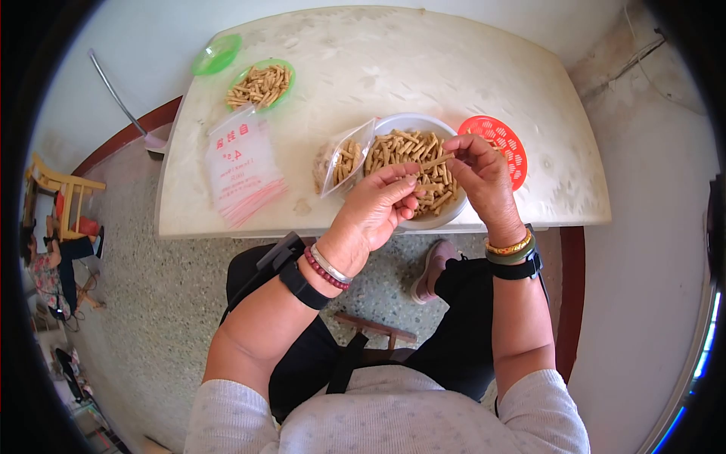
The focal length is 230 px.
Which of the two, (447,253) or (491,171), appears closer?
(491,171)

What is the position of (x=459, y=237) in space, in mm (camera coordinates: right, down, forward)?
(350, 18, 885)

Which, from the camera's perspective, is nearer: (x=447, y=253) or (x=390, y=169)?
(x=390, y=169)

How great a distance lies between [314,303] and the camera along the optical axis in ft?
0.845

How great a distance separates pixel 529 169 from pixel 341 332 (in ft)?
2.610

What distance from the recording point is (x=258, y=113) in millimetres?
368

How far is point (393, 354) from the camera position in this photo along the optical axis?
1.571 feet

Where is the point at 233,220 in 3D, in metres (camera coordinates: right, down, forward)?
(-0.262, -0.023, 0.385)

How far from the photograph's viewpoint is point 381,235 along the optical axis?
0.281m

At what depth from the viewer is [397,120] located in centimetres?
37.6

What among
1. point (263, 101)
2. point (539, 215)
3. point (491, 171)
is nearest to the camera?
point (491, 171)

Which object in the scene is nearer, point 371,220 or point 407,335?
point 371,220

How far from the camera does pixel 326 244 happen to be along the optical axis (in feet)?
0.821

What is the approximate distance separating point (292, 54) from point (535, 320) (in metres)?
0.728

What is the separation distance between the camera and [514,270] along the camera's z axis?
25.0cm

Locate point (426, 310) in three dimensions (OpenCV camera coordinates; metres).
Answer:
(0.207, 0.294, 0.832)

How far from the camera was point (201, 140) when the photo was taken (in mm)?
391

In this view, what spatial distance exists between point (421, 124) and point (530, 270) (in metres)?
0.300

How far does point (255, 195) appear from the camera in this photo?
1.247 feet

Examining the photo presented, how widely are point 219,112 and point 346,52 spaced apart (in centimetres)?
33.5

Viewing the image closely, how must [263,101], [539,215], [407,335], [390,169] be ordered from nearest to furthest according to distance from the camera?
[390,169] < [263,101] < [539,215] < [407,335]

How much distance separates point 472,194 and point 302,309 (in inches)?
9.16

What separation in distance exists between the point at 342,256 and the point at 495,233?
7.21 inches
